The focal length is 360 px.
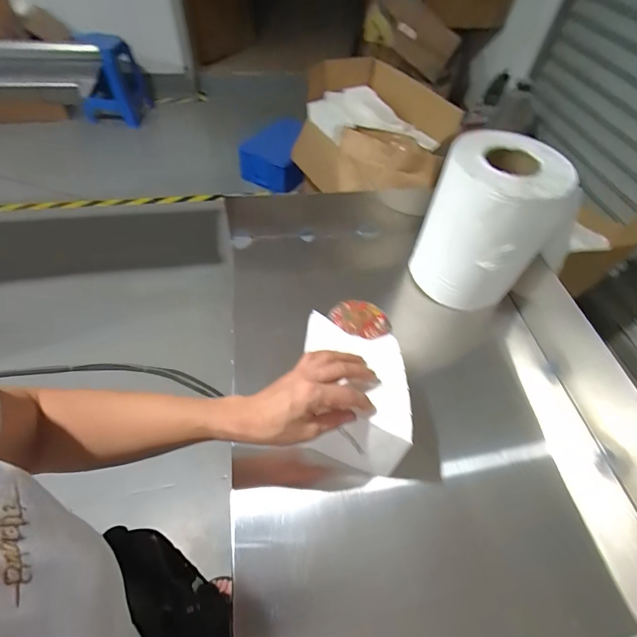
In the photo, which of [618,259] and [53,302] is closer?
[618,259]

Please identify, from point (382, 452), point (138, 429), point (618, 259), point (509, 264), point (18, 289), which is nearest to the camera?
point (138, 429)

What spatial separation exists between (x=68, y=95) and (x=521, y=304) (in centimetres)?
123.2

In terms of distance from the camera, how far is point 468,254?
0.563 metres

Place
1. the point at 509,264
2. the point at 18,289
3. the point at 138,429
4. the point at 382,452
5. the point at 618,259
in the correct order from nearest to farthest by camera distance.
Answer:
the point at 138,429 < the point at 382,452 < the point at 509,264 < the point at 618,259 < the point at 18,289

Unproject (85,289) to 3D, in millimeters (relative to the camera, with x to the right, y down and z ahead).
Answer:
(-1162, -146, 1823)

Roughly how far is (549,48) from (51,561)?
2623 millimetres

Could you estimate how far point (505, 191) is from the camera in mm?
474

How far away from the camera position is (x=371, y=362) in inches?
17.37

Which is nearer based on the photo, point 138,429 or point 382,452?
point 138,429

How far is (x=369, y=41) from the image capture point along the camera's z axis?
82.28 inches

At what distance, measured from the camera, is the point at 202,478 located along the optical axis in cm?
129.8

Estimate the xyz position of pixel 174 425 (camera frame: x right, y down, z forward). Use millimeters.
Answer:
(-142, 105, 358)

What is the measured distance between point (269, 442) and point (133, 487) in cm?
115.8

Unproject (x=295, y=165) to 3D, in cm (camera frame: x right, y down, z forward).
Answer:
(-13.6, -91.4, 217.3)

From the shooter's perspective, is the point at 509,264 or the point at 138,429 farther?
the point at 509,264

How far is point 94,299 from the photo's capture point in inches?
72.71

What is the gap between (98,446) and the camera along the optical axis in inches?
13.79

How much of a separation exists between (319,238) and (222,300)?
132.5cm

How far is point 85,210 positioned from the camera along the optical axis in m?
2.144

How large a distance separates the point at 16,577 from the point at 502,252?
59.7cm

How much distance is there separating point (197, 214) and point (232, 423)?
2.103 m

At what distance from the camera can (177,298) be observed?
1918mm
